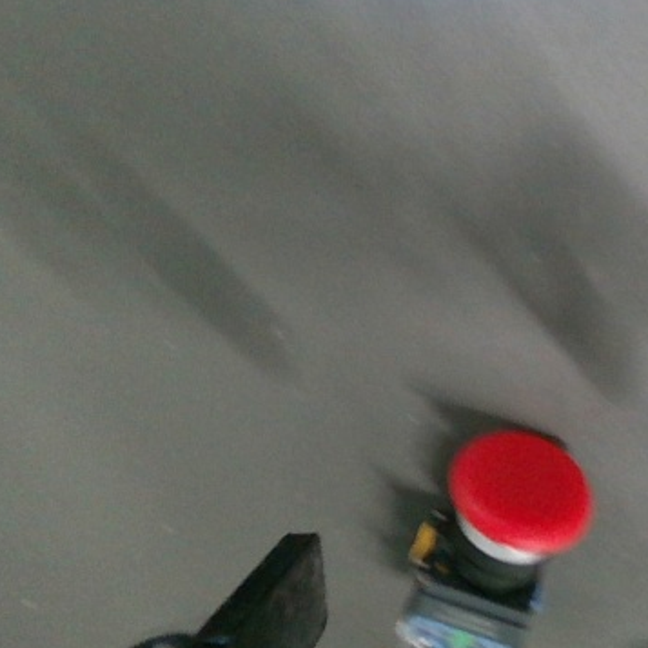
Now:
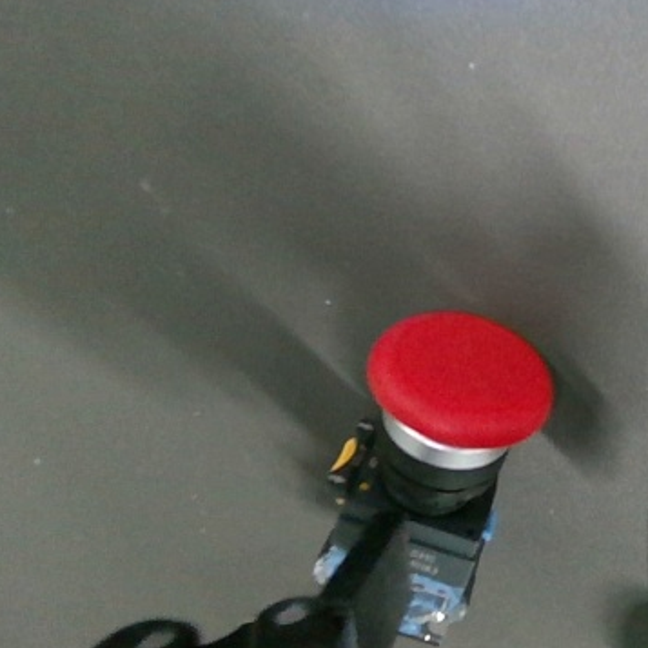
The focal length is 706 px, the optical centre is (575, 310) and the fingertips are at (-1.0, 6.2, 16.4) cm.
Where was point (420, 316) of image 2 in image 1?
[488, 436]
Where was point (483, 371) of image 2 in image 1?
[539, 489]
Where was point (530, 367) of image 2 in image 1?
[575, 484]
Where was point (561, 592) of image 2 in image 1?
[593, 644]
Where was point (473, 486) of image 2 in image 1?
[529, 575]
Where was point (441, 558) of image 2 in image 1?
[500, 625]
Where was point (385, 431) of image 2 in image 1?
[459, 528]
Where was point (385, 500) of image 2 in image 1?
[458, 579]
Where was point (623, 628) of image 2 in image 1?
out of view
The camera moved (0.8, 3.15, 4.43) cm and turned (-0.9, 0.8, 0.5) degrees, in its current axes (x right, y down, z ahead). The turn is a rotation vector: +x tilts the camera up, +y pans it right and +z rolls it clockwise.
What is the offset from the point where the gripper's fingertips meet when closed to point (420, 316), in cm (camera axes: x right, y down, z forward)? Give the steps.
In image 1: (488, 436)
Lens distortion: small
With the camera's turn undone = (488, 436) rotated by (0.9, -0.8, -0.5) degrees = (479, 426)
Shift in y = 426 - 316 = 110 px
Pixels from centre = 426 - 310 = 116 px
Depth = (focal length * move down - pixels from centre * move ahead) / shift = (706 * 3.15 - 116 * 4.43) / 110 = (2223.9 - 513.88) / 110 = 1710.02 / 110 = 15.5 cm
Right of the camera = (x - centre x) * depth / focal length = (420 - 575) * 15.5 / 706 = -3.4 cm
Down from the camera = (y - centre y) * depth / focal length = (316 - 310) * 15.5 / 706 = 0.1 cm
Offset = (right, down, depth) - fingertips = (-3.4, 0.1, 15.5) - (-1.0, 6.2, 16.4) = (-2.4, -6.1, -0.9) cm
Would the fingertips close on that exact spot? no
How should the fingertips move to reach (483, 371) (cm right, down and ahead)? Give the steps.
In image 1: (539, 489)
Lens distortion: small
With the camera's turn undone = (539, 489) rotated by (0.9, -0.8, -0.5) degrees = (531, 478)
Shift in y = 478 - 371 = 107 px
Pixels from centre = 478 - 310 = 168 px
Depth = (focal length * move down - pixels from centre * move ahead) / shift = (706 * 3.15 - 168 * 4.43) / 107 = (2223.9 - 744.24) / 107 = 1479.66 / 107 = 13.8 cm
Right of the camera = (x - centre x) * depth / focal length = (483 - 575) * 13.8 / 706 = -1.8 cm
Down from the camera = (y - centre y) * depth / focal length = (371 - 310) * 13.8 / 706 = 1.2 cm
Offset = (right, down, depth) - fingertips = (-1.8, 1.2, 13.8) - (-1.0, 6.2, 16.4) = (-0.8, -5.0, -2.6) cm
Would the fingertips close on that exact spot? no
